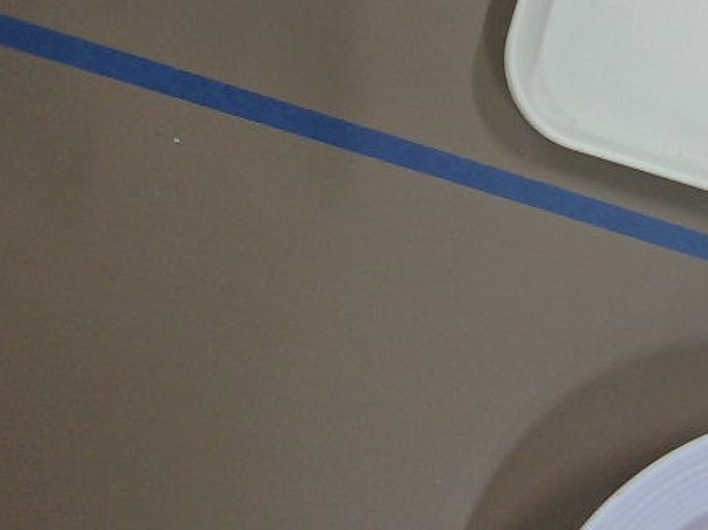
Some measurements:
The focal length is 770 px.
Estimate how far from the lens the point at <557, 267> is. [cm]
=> 29.1
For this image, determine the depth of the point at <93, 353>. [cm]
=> 28.0
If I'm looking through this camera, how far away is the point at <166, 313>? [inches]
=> 11.1
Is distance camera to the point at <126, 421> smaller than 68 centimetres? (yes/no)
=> yes
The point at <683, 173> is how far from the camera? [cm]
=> 28.0
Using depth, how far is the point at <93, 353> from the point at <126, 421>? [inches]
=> 1.0
